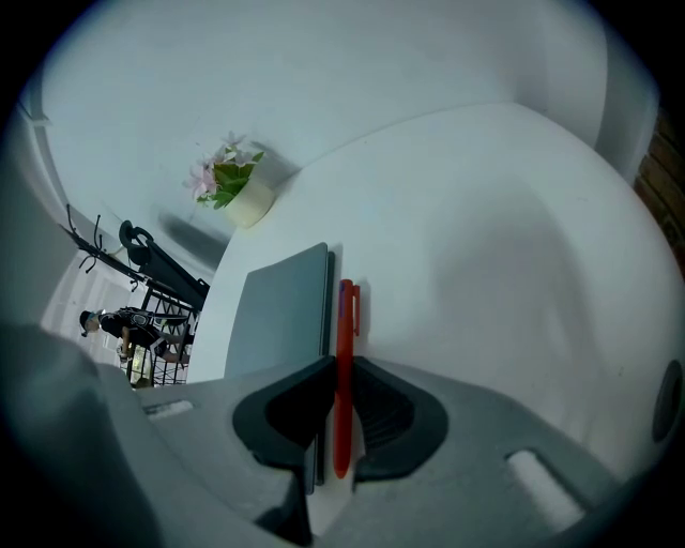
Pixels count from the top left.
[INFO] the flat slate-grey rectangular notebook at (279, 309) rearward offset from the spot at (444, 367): 7.3 centimeters
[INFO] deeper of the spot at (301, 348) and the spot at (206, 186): The spot at (206, 186)
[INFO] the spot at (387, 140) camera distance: 24.4 centimeters
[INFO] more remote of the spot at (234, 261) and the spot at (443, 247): The spot at (234, 261)
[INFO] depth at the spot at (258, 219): 36.1 centimeters
